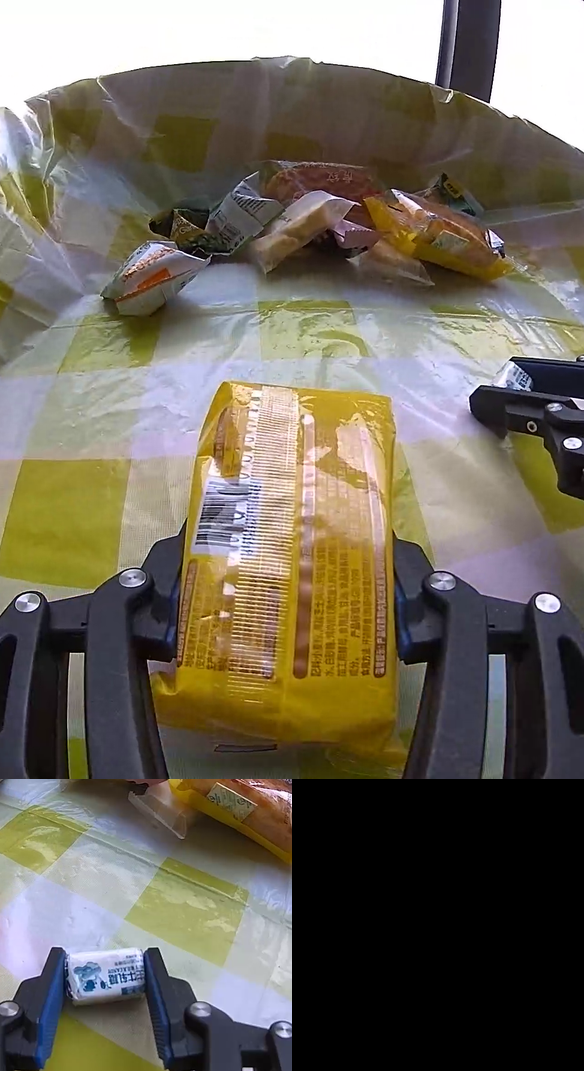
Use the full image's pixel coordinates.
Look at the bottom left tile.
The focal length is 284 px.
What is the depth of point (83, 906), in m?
0.148
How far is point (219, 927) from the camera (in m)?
0.139
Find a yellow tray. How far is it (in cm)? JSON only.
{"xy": [248, 798], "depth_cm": 15.1}
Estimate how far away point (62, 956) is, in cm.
11.2
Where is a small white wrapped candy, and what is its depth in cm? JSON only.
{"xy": [106, 973], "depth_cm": 10.9}
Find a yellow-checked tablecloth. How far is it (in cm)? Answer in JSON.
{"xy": [184, 903], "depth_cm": 14.9}
